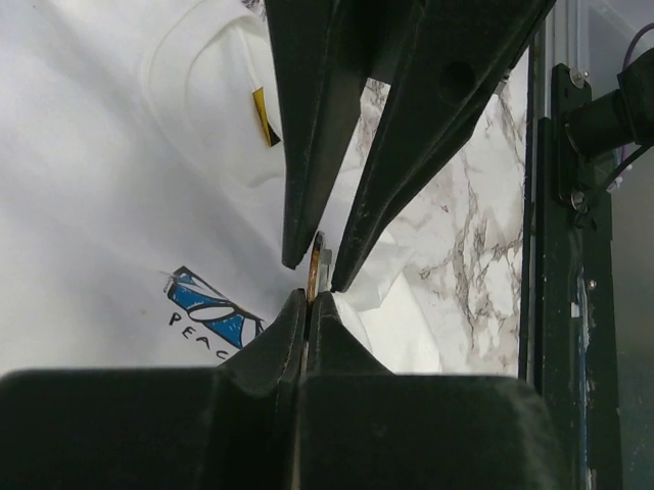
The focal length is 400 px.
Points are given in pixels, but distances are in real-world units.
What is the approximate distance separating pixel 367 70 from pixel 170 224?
165mm

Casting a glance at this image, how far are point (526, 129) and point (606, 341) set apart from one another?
0.258 m

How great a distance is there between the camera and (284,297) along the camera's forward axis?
0.909ft

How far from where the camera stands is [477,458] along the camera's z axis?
0.030 metres

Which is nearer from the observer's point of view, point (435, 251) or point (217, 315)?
point (217, 315)

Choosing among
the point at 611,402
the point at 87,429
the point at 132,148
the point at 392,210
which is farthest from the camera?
the point at 611,402

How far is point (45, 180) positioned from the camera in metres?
0.223

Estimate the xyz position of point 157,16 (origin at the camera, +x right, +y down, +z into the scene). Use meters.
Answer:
(-0.119, -0.162, 0.274)

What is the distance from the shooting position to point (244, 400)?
0.140ft

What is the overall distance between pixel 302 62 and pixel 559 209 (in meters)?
0.448

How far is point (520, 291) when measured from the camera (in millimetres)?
398

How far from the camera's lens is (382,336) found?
0.981ft

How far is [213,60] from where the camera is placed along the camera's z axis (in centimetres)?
28.8

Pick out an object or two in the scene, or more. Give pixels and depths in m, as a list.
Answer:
- black frame rail (552, 255): 0.435 m

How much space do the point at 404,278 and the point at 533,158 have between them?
254 millimetres

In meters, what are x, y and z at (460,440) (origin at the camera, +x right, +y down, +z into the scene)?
(0.010, 0.015, 0.031)

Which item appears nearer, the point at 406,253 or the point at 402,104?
the point at 402,104

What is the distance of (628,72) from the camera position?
411 millimetres
